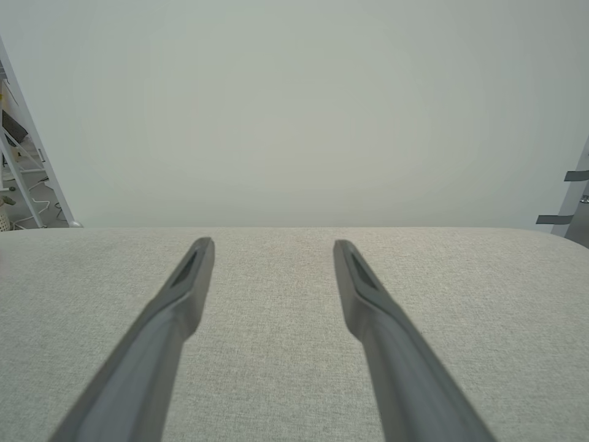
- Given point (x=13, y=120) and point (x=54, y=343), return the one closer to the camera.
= point (x=54, y=343)
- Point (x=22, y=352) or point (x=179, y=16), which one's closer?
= point (x=22, y=352)
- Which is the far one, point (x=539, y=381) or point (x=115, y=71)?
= point (x=115, y=71)
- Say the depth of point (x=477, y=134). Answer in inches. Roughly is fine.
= 22
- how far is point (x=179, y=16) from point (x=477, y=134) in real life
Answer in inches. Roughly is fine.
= 23
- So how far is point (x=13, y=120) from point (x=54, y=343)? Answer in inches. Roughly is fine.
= 103
